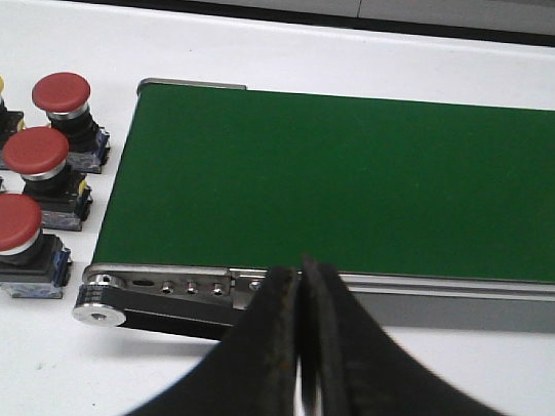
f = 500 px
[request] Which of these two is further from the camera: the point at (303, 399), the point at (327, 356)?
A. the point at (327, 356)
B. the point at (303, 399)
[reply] B
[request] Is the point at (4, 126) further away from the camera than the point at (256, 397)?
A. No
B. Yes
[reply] B
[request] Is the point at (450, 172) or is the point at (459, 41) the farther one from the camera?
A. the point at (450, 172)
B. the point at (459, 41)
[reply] B
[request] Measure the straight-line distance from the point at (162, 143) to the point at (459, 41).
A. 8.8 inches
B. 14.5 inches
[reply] B
